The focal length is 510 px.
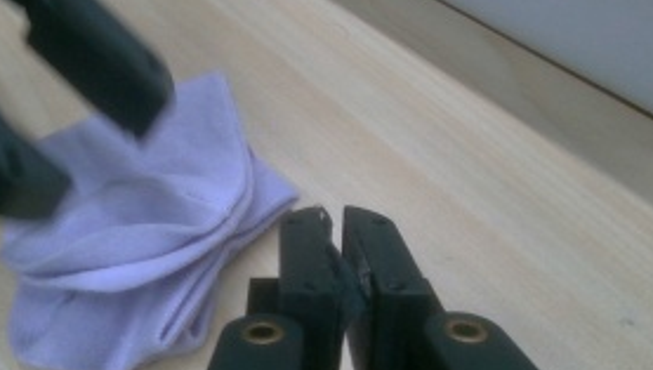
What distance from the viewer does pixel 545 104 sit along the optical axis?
0.650ft

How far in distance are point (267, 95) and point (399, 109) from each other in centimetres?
5.4

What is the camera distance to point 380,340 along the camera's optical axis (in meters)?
0.070

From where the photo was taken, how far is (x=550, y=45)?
19.9 centimetres

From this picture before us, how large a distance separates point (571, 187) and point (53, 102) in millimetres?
211

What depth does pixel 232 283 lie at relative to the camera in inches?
6.45

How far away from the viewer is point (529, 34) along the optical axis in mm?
203

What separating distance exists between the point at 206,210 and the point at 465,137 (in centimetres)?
9.7

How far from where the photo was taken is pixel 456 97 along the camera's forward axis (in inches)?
8.03

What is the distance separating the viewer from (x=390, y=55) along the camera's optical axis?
22.0 centimetres

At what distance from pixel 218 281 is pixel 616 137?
0.145 m

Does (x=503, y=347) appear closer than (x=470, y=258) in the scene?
Yes

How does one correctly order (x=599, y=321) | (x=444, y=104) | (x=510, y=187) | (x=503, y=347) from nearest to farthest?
(x=503, y=347) → (x=599, y=321) → (x=510, y=187) → (x=444, y=104)

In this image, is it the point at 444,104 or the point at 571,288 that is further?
the point at 444,104

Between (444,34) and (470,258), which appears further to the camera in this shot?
(444,34)

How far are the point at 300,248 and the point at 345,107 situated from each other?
5.11 inches

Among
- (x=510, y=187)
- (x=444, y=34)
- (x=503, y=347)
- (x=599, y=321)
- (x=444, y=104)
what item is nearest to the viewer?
(x=503, y=347)

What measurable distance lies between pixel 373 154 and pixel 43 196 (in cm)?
11.6

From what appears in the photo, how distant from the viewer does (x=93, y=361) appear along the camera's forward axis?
0.145 metres

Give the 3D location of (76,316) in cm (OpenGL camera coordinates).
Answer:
(-7.7, -4.1, -15.0)

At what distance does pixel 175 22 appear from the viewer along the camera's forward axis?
0.809ft

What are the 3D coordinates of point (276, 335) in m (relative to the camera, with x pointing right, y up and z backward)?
(-0.006, -0.019, -0.063)

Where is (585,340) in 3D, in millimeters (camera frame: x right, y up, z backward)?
(72, -44, -148)
